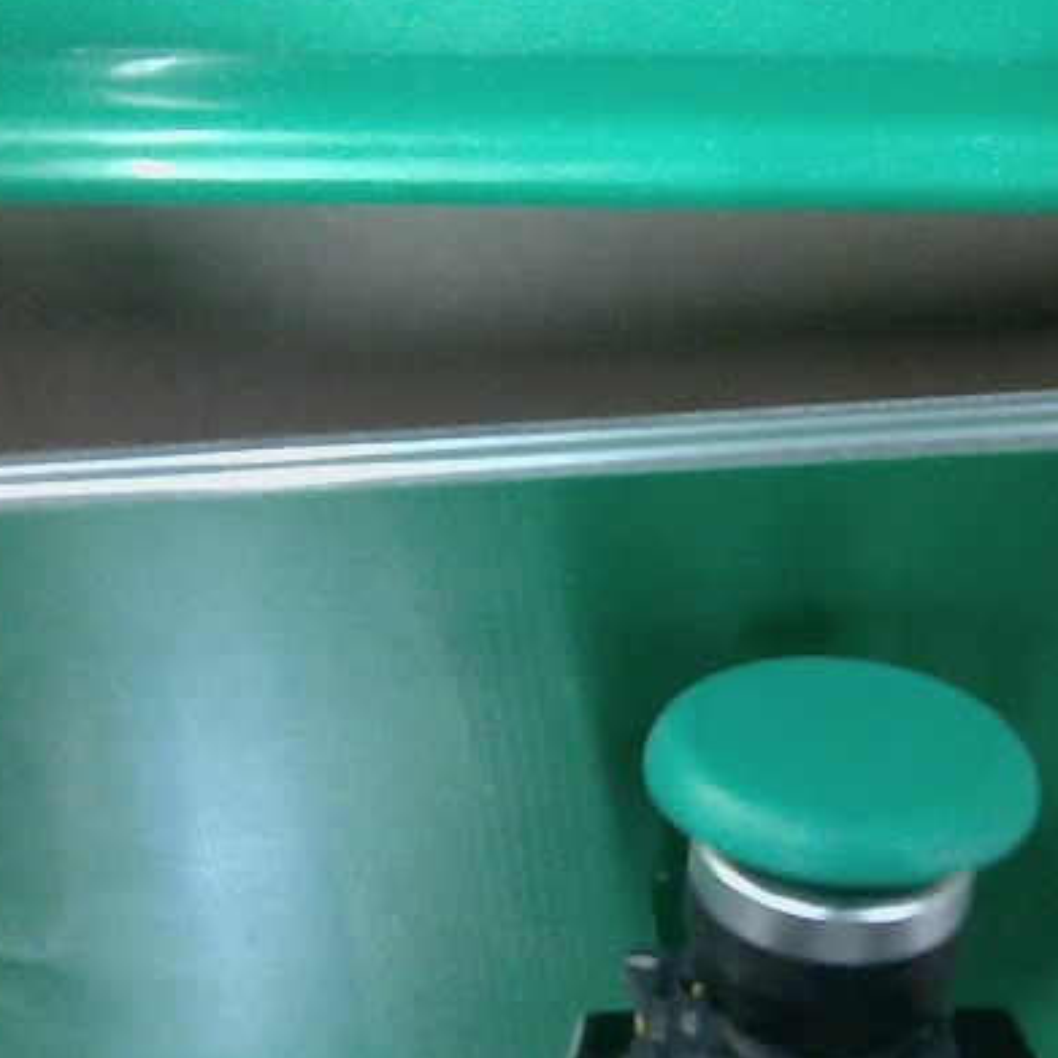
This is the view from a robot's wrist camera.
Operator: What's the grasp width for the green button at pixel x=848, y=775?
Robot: 4.1 centimeters
